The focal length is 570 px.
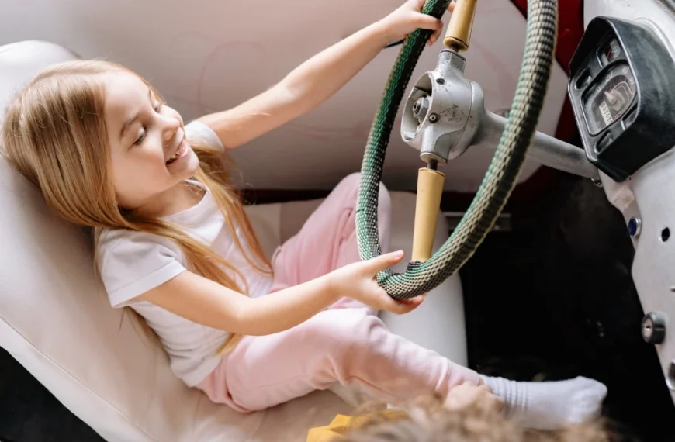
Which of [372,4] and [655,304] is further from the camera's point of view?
[372,4]

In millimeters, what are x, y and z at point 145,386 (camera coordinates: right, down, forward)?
(-251, 217, 740)

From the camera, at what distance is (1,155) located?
0.66 m

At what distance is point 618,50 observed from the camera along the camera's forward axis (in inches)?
19.9

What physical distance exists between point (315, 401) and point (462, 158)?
519 mm

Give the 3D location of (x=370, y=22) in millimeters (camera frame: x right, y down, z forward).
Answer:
(48, -291, 828)

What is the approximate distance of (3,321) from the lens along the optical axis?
24.0 inches

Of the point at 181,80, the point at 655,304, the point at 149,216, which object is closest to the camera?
the point at 655,304

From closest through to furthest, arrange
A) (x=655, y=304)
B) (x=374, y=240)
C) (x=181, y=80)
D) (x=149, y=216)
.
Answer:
(x=655, y=304) → (x=374, y=240) → (x=149, y=216) → (x=181, y=80)

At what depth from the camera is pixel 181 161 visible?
0.70 metres

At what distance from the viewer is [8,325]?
2.01ft

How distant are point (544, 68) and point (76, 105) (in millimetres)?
496

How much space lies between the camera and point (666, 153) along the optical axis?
1.51ft

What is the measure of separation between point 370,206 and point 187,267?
0.28 metres

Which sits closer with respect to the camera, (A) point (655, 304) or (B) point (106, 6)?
(A) point (655, 304)

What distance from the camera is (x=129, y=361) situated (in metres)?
0.73

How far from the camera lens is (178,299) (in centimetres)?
68

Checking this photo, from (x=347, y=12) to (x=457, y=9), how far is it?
0.33 m

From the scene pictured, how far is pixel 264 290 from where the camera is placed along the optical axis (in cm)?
89

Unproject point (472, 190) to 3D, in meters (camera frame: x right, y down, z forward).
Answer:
(0.27, -0.06, 1.14)

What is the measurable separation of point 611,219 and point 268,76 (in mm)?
618

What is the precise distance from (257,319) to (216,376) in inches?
6.6

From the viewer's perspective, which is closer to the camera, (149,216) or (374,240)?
(374,240)
